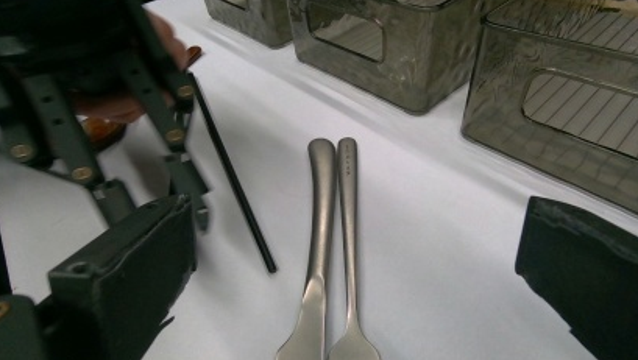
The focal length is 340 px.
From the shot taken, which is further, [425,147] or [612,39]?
[612,39]

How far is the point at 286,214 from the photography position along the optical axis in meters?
0.20

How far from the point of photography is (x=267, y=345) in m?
0.15

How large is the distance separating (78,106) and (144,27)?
53mm

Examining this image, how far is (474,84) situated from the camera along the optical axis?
20.0cm

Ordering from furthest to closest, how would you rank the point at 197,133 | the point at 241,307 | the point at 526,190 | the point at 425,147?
the point at 197,133 → the point at 425,147 → the point at 526,190 → the point at 241,307

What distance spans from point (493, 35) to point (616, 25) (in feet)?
0.75

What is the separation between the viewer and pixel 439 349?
140mm

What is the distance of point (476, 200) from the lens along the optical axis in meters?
0.19

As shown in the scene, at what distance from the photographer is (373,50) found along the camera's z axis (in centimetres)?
31.8

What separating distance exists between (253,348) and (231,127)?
170 mm

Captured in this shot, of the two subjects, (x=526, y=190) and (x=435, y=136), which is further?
(x=435, y=136)

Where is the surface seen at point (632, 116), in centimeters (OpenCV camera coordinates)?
(20.5, -4.2, 21.9)

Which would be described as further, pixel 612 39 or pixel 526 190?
pixel 612 39

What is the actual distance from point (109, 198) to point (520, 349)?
18.0 centimetres

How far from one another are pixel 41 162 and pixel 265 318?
11.9 cm

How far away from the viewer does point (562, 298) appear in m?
0.07

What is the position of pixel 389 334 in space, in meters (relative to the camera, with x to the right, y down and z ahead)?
(0.031, 0.067, 0.147)

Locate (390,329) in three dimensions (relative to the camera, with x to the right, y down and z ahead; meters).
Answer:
(0.031, 0.066, 0.148)

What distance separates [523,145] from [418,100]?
7.4 cm

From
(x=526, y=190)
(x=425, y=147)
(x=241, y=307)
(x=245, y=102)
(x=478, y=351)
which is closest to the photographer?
(x=478, y=351)

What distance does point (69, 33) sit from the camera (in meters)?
0.15

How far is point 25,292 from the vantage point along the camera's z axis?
188mm
